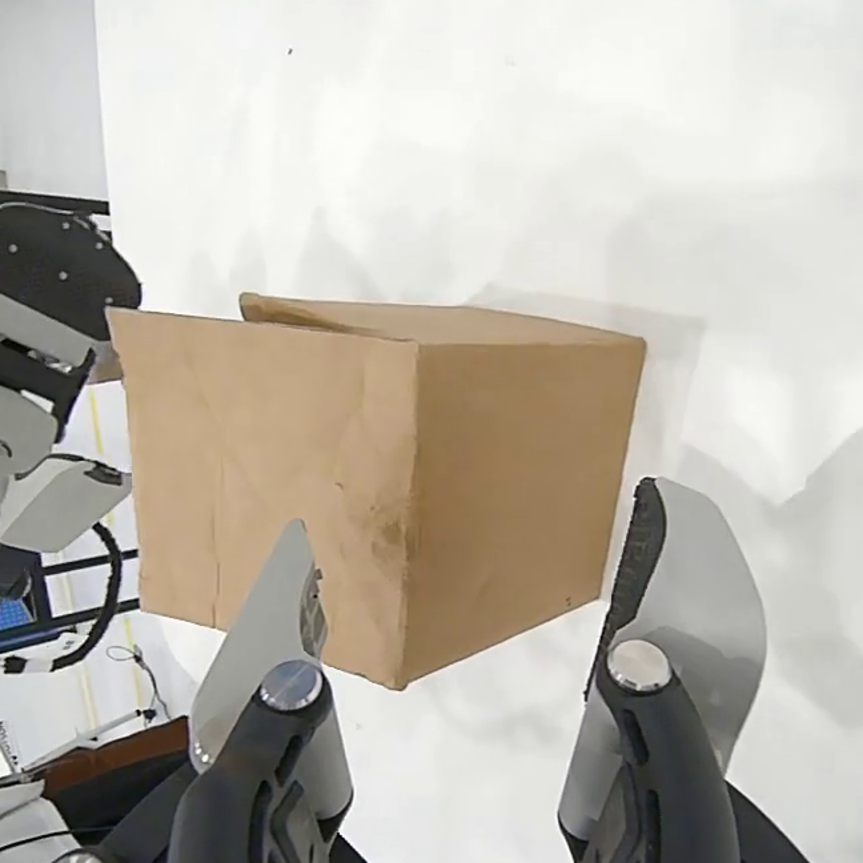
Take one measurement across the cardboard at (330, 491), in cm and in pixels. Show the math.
Physical span ≈ 12.9 cm
Edge pixels: (135, 481), (615, 507)
Span in pixels = √((615 - 135)² + (507 - 481)²) = 481 px
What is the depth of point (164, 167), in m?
0.40
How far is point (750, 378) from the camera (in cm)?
15.7
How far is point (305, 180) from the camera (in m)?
0.28
